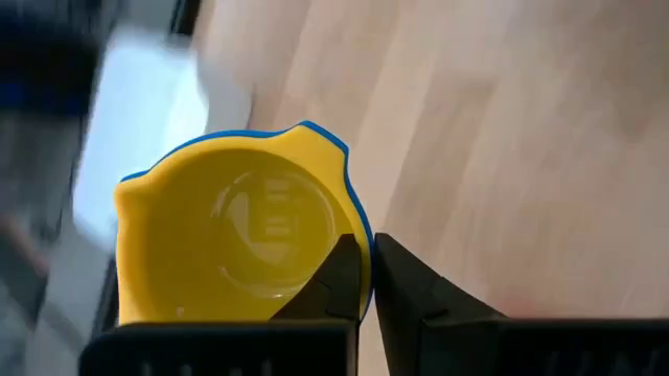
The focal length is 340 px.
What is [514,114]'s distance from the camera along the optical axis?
9.48 inches

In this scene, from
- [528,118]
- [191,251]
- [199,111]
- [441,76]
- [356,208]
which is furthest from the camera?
[199,111]

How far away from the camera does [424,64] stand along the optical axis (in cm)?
27.2

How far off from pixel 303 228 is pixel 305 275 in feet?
0.059

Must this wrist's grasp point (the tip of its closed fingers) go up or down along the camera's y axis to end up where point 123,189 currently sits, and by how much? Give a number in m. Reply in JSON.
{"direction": "up", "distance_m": 0.019}

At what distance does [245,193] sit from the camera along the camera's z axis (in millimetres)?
126

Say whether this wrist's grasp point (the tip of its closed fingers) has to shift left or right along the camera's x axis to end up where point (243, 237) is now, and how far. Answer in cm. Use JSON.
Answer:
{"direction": "left", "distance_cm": 4.6}

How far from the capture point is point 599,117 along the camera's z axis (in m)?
0.218

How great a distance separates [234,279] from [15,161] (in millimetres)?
2278

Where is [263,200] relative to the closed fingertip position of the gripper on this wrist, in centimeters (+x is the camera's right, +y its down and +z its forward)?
(-3.7, -1.6, 1.6)

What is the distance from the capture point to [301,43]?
32.8cm

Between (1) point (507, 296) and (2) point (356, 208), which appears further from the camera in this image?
(1) point (507, 296)

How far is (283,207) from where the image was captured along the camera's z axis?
12.6 centimetres

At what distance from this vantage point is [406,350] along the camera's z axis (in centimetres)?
6.9

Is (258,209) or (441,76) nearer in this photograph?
(258,209)

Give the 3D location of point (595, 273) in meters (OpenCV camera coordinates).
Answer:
(0.166, 0.053, 0.216)

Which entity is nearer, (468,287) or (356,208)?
(356,208)

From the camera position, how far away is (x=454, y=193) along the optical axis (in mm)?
258

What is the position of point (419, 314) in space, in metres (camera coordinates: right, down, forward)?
(0.015, 0.022, 0.060)

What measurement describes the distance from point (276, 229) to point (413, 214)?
16.7 centimetres

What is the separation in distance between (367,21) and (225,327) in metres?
0.311

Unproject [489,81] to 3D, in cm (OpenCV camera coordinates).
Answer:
(11.3, -8.1, 24.9)

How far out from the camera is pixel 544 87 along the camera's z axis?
233 millimetres

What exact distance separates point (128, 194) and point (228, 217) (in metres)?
0.035

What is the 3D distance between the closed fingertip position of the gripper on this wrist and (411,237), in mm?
170

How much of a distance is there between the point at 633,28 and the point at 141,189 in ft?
0.946

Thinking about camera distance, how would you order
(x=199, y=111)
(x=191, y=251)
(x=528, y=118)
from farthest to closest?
(x=199, y=111)
(x=528, y=118)
(x=191, y=251)
